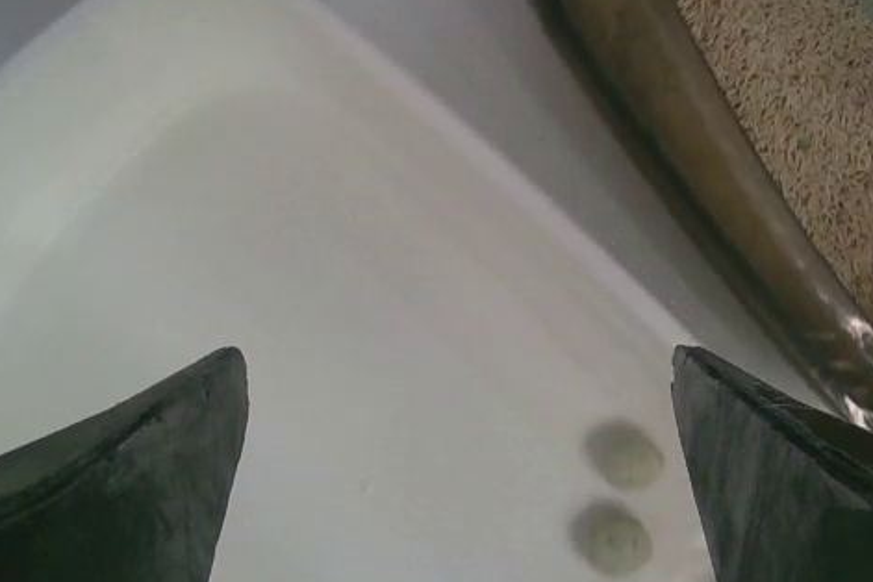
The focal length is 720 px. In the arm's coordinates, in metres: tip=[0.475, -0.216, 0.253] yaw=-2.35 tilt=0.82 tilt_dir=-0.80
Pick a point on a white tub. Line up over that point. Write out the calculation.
White tub: pixel (243, 71)
Spot straight below the gripper: (458, 287)
Offset right in the picture ≈ -0.106 m
Offset up in the picture ≈ 0.110 m
Picture right, in the arm's axes = (cos(yaw), sin(yaw)) = (cos(-2.35), sin(-2.35)) = (-0.703, -0.711)
Picture up, in the arm's axes = (-sin(yaw), cos(yaw)) = (0.711, -0.703)
Move = offset right * picture right + offset up * picture up = -0.106 * (-0.703, -0.711) + 0.110 * (0.711, -0.703) = (0.153, -0.002) m
New position = tip + move = (0.475, -0.216) + (0.153, -0.002) = (0.628, -0.218) m
Length of the move = sqrt(0.153^2 + (-0.002)^2) = 0.153 m
Lined up already (within 0.02 m)? 0.153 >= 0.02, so no
